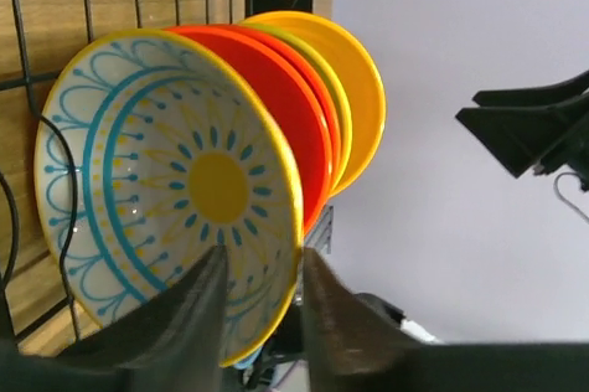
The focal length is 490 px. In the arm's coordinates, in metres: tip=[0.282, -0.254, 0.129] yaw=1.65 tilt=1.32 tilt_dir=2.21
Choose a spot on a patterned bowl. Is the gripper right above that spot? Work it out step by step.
Patterned bowl: pixel (186, 164)
Going straight down, the gripper lands at: (21, 224)
Error right in the image ≈ 0.041 m
Error up in the image ≈ 0.015 m
Image right, in the arm's axes = (cos(yaw), sin(yaw)) = (cos(1.65), sin(1.65)) = (-0.079, 0.997)
Image up, in the arm's axes = (-sin(yaw), cos(yaw)) = (-0.997, -0.079)
Move = error right × image right + error up × image up = 0.041 × (-0.079, 0.997) + 0.015 × (-0.997, -0.079) = (-0.018, 0.040) m
Target = tip + move = (0.282, -0.254) + (-0.018, 0.040) = (0.264, -0.214) m
Length of the move = √((-0.018)² + 0.040²) = 0.044 m
Lined up (within 0.02 m)? 0.044 ≥ 0.02, so no
